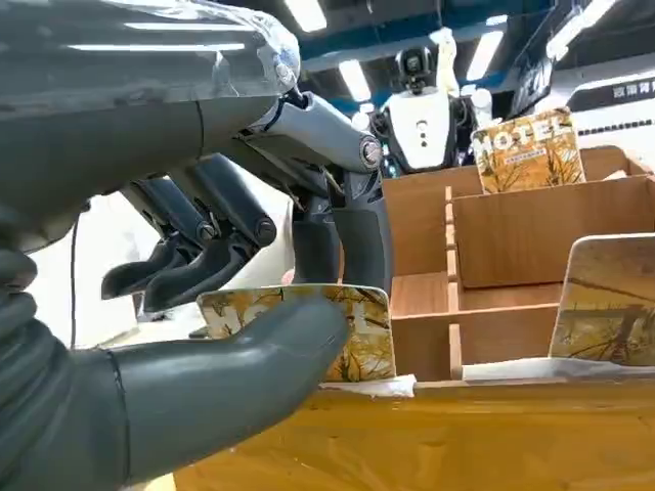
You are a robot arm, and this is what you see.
### what depth is the spot at <435, 229> at
[A] 14 centimeters
[B] 26 centimeters
B

### the spot at <481, 198> further from lens than the spot at <396, 189>
[A] Yes
[B] No
B

### Roughly how far is the spot at <645, 224> from the spot at <481, 198> in the actual scene?
[A] 57 centimeters
[B] 15 centimeters
[C] 29 centimeters
[D] 7 centimeters
D

### How far is it from the spot at <435, 229> over to the spot at <396, 189>?
[A] 3 centimeters
[B] 2 centimeters
[C] 6 centimeters
A

### Tell me the distance from the camera to the spot at <645, 224>.
[A] 8 centimeters
[B] 5 centimeters
[C] 20 centimeters
[D] 13 centimeters
C

